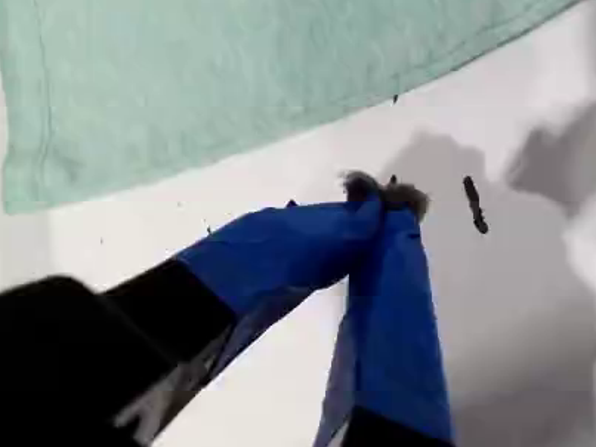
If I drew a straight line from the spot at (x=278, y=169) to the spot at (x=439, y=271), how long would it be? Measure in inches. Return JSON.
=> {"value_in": 2.3}
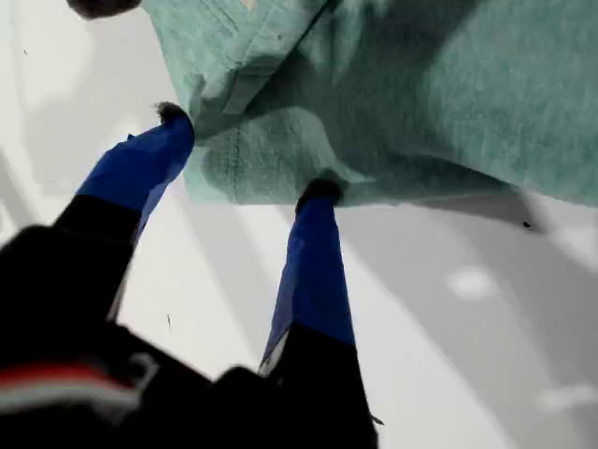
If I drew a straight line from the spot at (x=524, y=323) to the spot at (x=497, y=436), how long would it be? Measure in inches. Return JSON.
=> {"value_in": 1.9}
